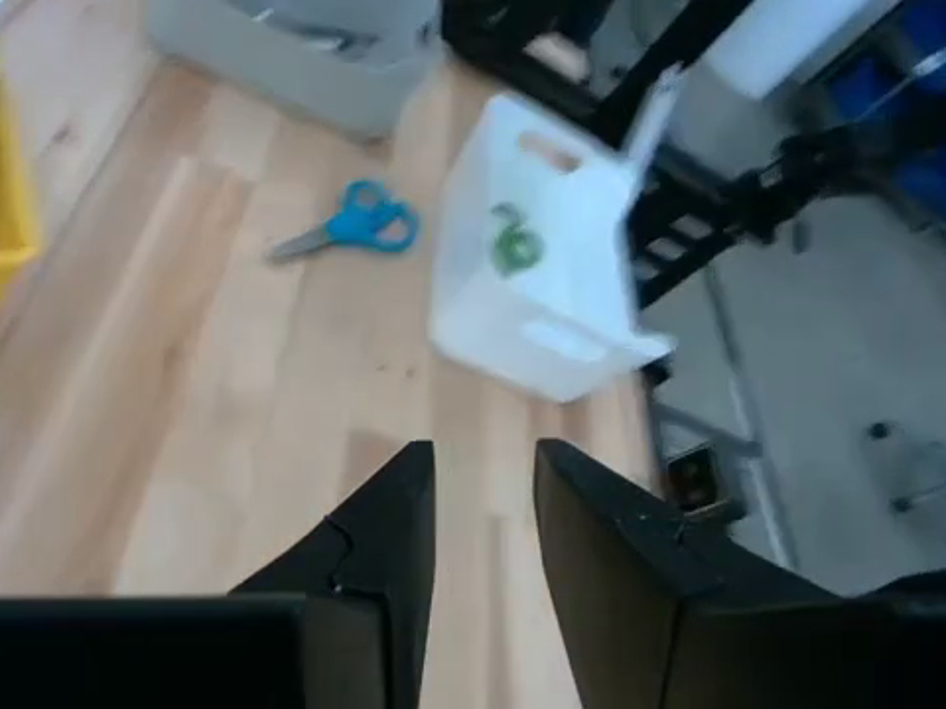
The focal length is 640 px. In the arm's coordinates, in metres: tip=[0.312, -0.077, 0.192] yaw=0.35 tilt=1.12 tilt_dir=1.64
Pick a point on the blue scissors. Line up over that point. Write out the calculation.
Blue scissors: at (373, 225)
Spot straight below the gripper: (204, 702)
Gap right in the image ≈ 0.040 m
Gap up in the image ≈ 0.290 m
Image right, in the arm's axes = (cos(yaw), sin(yaw)) = (cos(0.35), sin(0.35)) = (0.939, 0.343)
Image up, in the arm's axes = (-sin(yaw), cos(yaw)) = (-0.343, 0.939)
Move = gap right × image right + gap up × image up = 0.040 × (0.939, 0.343) + 0.290 × (-0.343, 0.939) = (-0.062, 0.286) m
Target = tip + move = (0.312, -0.077) + (-0.062, 0.286) = (0.250, 0.209) m
Distance to move = √((-0.062)² + 0.286²) = 0.293 m
Already lined up (within 0.02 m)? 0.293 ≥ 0.02, so no
